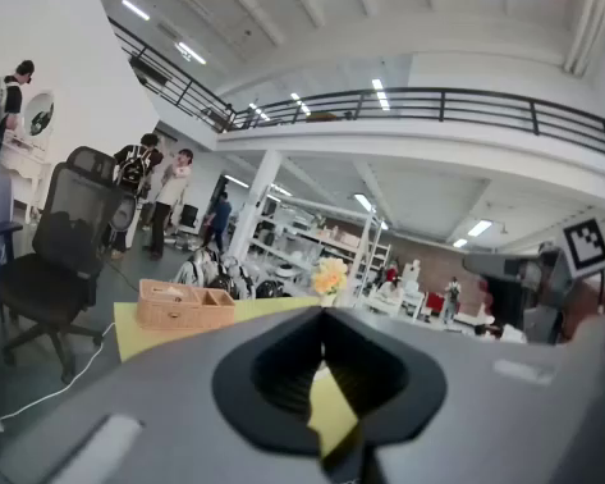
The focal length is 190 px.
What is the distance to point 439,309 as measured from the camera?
668.7cm

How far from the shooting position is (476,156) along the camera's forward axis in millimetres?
1533

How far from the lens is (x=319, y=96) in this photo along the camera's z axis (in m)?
3.10

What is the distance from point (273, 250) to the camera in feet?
9.81

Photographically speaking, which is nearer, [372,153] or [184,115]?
[372,153]

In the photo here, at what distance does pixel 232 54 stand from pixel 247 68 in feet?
2.56

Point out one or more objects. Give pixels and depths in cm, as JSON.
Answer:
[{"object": "flower", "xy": [329, 274], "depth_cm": 70.7}]

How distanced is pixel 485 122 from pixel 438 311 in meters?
7.45

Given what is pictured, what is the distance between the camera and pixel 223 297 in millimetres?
753

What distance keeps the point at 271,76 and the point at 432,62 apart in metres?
4.19

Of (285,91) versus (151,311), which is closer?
(151,311)

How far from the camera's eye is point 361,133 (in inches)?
90.13

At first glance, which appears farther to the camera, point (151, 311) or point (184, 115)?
point (184, 115)

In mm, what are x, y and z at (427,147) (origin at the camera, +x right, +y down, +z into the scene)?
(1487, -1089, 1847)

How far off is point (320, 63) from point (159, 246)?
516.2 cm

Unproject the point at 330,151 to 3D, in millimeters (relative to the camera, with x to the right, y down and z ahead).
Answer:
(400, -1306, 2583)

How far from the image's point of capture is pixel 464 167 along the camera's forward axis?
1649 mm

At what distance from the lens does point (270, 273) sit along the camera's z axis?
121.64 inches
